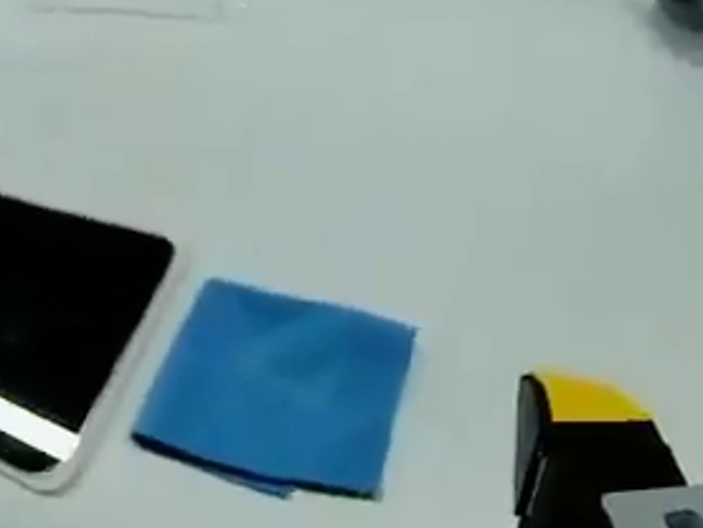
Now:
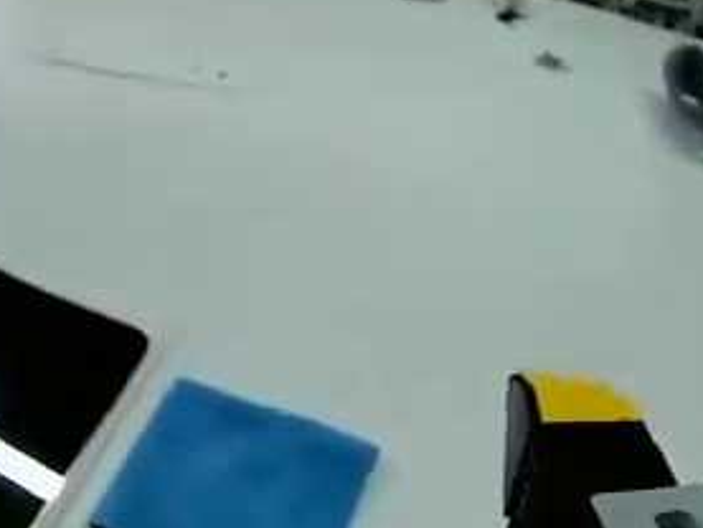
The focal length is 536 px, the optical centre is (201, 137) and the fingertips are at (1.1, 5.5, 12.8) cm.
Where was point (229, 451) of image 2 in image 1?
[266, 348]
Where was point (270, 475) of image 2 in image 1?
[310, 368]
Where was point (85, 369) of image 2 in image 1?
[111, 282]
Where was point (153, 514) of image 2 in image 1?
[195, 418]
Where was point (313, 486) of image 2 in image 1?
[355, 374]
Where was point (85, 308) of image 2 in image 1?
[106, 223]
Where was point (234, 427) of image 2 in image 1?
[269, 323]
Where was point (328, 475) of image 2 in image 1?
[369, 362]
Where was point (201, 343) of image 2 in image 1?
[226, 247]
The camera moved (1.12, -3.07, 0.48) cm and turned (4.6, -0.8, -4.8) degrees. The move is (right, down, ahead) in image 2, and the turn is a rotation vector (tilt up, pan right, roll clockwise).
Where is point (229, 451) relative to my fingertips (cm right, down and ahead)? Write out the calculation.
Same point in image 1: (266, 348)
Lens distortion: too large to triangulate
Depth ≈ 22.8 cm
Right of the camera ≈ 1.3 cm
Down from the camera ≈ 15.3 cm
Offset = (right, down, depth) − fingertips = (1.3, 15.3, 22.8) − (1.1, 5.5, 12.8) = (0.2, 9.8, 10.0) cm
Between the fingers? no
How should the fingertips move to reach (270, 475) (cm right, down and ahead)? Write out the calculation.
Same point in image 1: (310, 368)
Lens distortion: too large to triangulate
Depth ≈ 21.5 cm
Right of the camera ≈ 3.2 cm
Down from the camera ≈ 16.0 cm
Offset = (right, down, depth) − fingertips = (3.2, 16.0, 21.5) − (1.1, 5.5, 12.8) = (2.1, 10.5, 8.7) cm
Between the fingers? no
